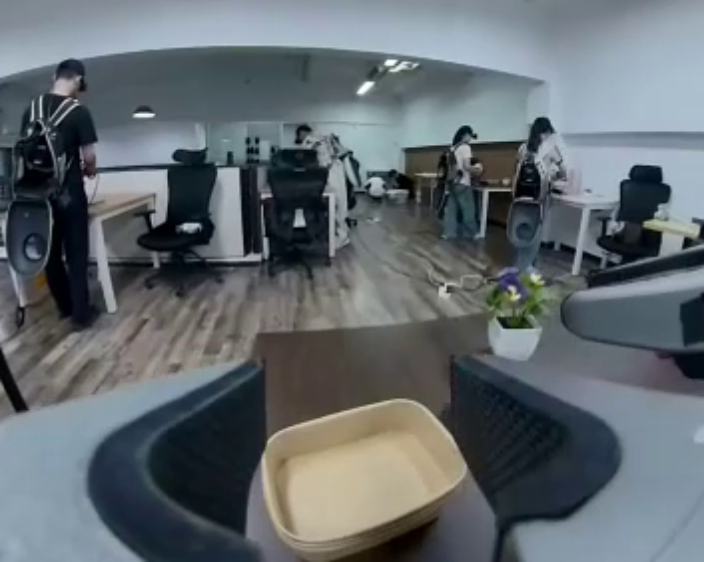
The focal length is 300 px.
In camera coordinates, point column 525, row 126 has a depth of 3.41 m.
In camera coordinates, point column 529, row 100 has a depth of 3.00 m.
The scene depth at point column 367, row 46 is 2.29 m.
The real-world distance between point column 529, row 100 and point column 238, row 194 is approximately 3.65 m.
In this image, the depth of point column 172, row 337 is roughly 1.74 m.
Between point column 367, row 46 and point column 525, row 170, the distance is 1.88 m.
